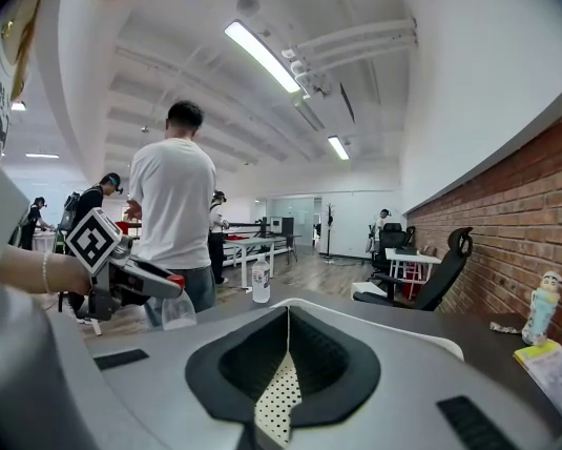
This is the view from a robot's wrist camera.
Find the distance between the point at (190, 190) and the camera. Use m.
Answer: 0.61
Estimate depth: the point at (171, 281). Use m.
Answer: 0.23
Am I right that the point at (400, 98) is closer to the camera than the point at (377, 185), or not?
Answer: Yep.
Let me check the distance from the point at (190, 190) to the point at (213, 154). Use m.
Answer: 5.11
